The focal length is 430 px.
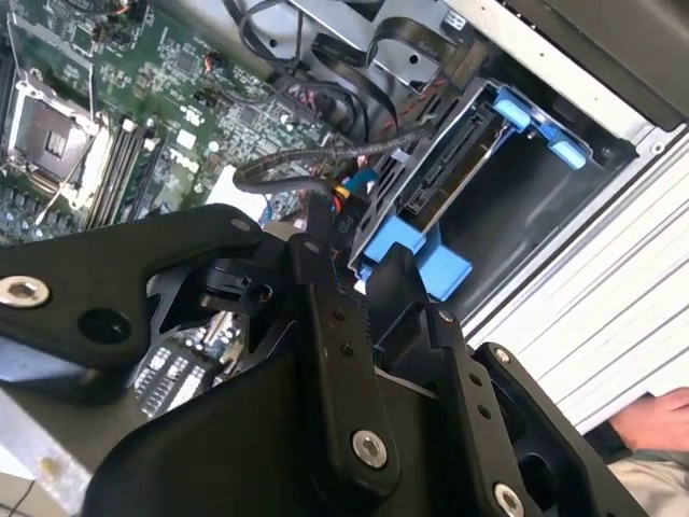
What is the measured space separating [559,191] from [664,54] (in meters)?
0.075

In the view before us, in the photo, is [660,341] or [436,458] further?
[660,341]

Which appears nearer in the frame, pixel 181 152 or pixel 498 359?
pixel 498 359

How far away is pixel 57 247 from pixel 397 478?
0.070 m

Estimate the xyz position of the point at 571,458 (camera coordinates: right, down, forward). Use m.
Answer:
(0.049, 0.043, 0.090)

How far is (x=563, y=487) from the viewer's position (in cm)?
8.9

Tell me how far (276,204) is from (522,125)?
220 mm

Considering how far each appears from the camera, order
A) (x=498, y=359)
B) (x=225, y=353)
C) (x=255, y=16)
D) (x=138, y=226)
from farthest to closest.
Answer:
(x=225, y=353), (x=255, y=16), (x=498, y=359), (x=138, y=226)

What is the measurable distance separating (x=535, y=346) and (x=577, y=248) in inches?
4.28

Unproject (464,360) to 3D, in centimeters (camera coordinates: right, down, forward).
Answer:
(2.9, 2.4, 10.0)

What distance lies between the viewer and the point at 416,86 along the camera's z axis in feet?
0.786

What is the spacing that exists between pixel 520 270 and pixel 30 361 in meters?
0.198

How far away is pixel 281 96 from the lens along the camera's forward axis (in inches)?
12.66

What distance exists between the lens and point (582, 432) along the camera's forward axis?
0.461 meters

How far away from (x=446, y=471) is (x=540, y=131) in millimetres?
183

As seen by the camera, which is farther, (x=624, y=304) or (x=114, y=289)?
(x=624, y=304)

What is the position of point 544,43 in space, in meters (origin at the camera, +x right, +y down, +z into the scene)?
(0.075, -0.080, 0.158)

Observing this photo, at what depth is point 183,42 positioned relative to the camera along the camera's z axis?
1.038ft

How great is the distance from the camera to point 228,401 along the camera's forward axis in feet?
0.232

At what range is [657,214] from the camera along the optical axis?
341mm

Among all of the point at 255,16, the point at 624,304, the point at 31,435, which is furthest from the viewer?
the point at 624,304

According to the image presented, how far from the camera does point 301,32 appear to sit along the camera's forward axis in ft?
1.015

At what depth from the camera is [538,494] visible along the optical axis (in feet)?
0.306
